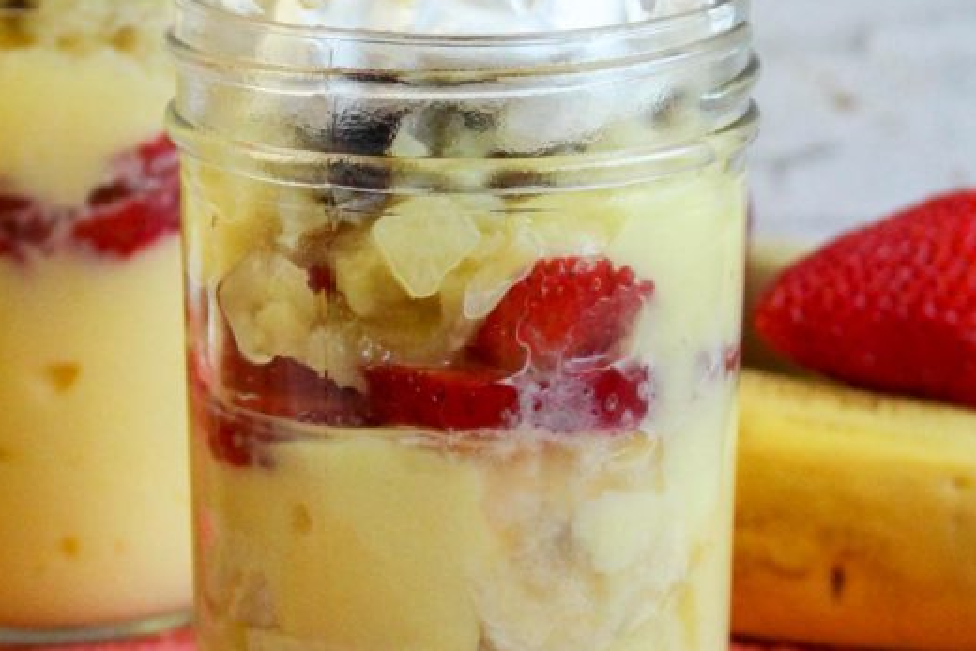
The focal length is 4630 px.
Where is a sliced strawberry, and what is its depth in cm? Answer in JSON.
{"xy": [562, 316], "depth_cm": 61.3}
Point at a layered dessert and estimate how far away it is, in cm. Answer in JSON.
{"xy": [457, 366], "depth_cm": 61.3}
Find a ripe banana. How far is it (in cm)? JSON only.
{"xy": [956, 528], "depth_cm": 73.5}
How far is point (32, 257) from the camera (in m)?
0.728
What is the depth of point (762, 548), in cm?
74.3
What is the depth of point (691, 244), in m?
0.630
